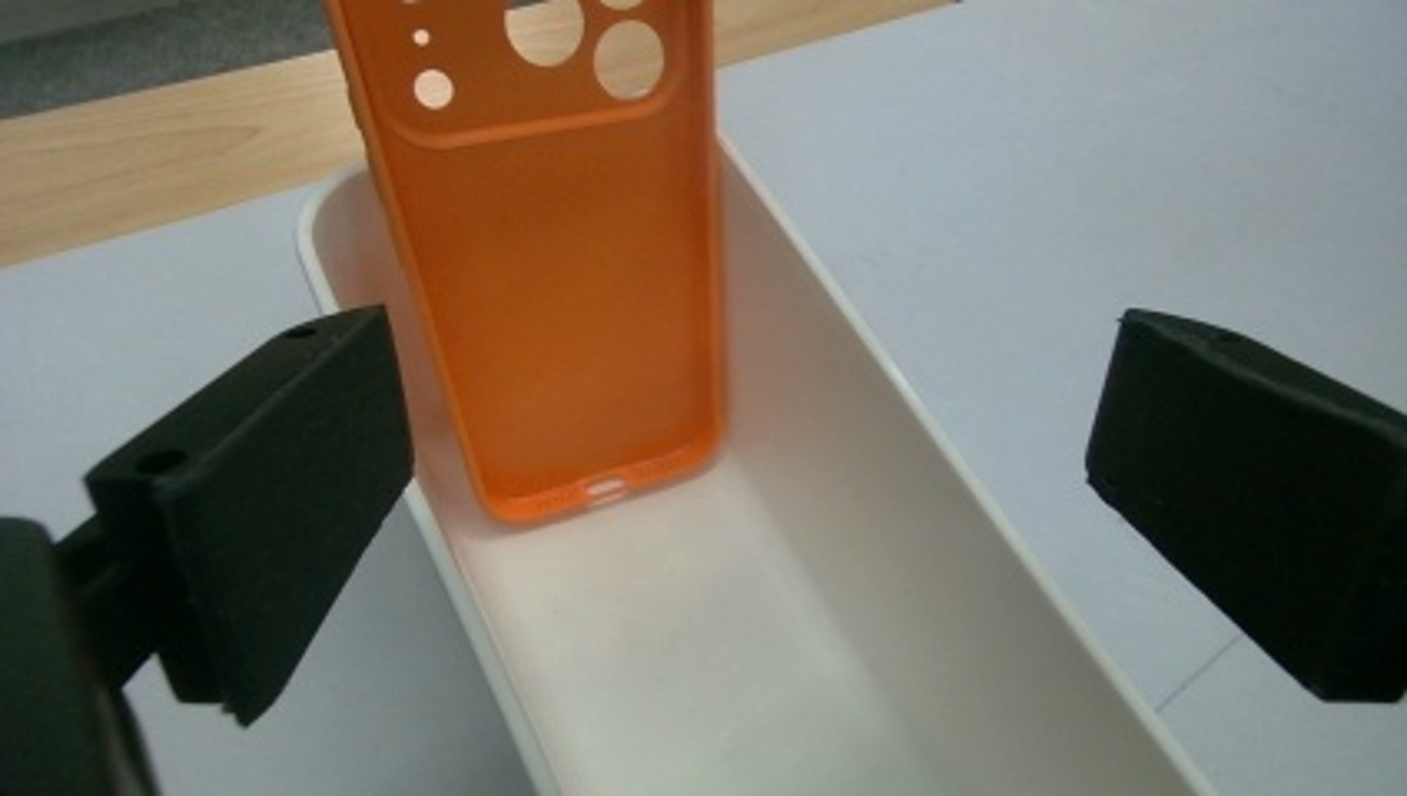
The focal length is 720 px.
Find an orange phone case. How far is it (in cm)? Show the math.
Location: (545, 174)
Edge pixels: (404, 261), (719, 247)
Size in pixels = √((719 - 404)² + (261 - 247)²) = 315 px
Real size ≈ 7.5 cm
Depth = focal length × real size / size in pixels = 720 × 7.5 / 315 = 17.1 cm
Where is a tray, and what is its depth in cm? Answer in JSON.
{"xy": [788, 628], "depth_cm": 21.0}
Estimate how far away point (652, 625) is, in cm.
20.6
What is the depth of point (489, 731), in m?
0.189
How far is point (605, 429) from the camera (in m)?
0.212
